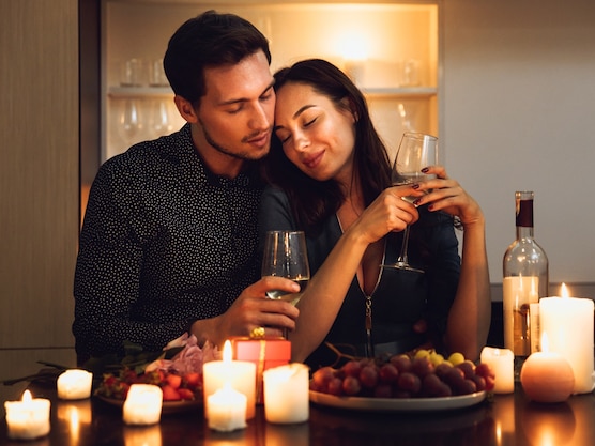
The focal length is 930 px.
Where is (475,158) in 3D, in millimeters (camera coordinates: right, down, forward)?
(725, -261, 3759)

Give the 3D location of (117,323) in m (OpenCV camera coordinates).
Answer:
(-0.39, 0.22, 1.98)

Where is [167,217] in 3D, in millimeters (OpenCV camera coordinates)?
(-290, -12, 2068)

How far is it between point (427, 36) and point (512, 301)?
2416mm

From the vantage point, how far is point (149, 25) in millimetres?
3654

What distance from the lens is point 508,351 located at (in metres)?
1.38

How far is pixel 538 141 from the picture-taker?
3773 millimetres

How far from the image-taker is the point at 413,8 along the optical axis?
3639 millimetres

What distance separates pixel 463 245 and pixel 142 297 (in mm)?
737

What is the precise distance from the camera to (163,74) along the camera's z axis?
355 cm

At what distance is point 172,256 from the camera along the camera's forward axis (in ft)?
6.71

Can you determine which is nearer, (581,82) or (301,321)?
(301,321)

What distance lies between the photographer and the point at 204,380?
1.22m

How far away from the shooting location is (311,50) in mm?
3722

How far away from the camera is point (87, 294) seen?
6.70ft

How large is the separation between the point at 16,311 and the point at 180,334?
136 centimetres

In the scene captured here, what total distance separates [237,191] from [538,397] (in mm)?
1015

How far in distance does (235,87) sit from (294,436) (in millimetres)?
1042

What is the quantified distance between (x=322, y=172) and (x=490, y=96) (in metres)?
1.96

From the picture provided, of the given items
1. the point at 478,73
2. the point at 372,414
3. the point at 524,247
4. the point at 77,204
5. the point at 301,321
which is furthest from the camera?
the point at 478,73

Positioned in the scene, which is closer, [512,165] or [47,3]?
[47,3]

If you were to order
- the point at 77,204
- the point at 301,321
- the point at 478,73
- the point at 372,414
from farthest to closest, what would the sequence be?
the point at 478,73, the point at 77,204, the point at 301,321, the point at 372,414

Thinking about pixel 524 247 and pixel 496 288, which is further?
pixel 496 288
